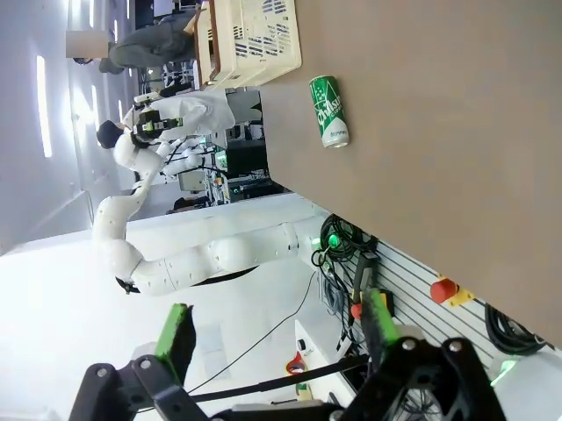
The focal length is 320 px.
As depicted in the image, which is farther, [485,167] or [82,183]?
[82,183]

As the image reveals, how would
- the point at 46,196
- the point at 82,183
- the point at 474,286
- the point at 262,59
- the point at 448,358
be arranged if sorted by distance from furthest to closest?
the point at 82,183, the point at 46,196, the point at 262,59, the point at 474,286, the point at 448,358

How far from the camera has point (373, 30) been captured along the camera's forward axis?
42.5 centimetres

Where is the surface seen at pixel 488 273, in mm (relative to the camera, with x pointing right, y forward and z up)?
(252, 321, -68)

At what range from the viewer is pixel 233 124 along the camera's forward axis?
6.635ft

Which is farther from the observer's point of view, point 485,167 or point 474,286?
point 474,286

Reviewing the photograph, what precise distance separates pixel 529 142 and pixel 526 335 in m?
0.308

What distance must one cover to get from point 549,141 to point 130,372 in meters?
0.356

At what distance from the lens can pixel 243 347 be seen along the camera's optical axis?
86.58 inches

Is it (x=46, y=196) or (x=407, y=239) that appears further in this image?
(x=46, y=196)

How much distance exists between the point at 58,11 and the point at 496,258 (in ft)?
14.968

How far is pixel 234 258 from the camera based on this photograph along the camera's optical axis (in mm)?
895

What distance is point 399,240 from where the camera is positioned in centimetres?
49.2

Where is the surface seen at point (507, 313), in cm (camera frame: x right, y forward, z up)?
(27.0, 29.4, -11.4)

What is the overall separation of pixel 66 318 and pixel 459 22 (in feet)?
7.570

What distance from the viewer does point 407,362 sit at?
0.289ft

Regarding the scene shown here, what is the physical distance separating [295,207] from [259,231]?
111.3 cm

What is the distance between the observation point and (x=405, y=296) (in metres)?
0.712

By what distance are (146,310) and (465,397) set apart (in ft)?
6.720

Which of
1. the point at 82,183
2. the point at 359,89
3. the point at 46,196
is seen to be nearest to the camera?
the point at 359,89

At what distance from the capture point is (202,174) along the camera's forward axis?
3679mm

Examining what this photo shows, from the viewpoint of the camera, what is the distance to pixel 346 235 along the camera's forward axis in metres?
0.888

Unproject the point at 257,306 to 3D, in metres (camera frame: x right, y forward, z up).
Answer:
(-0.158, 2.124, -0.619)
